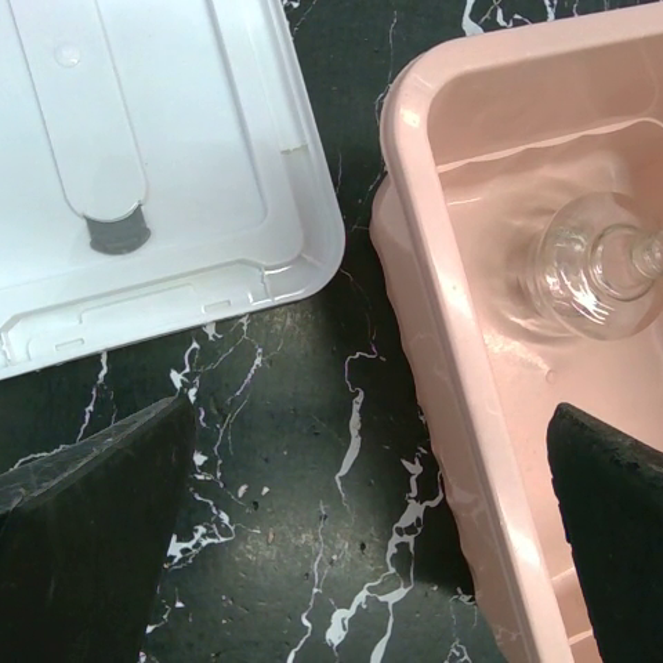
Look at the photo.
Q1. Between the white lid located at 26,120 and the image centre, which has the larger pixel x-coordinate, the object or the centre?
A1. the centre

Q2. If air were blown at the white lid located at 26,120 from the photo's middle outward, which way would the white lid located at 26,120 be pushed, right or left?
A2. left

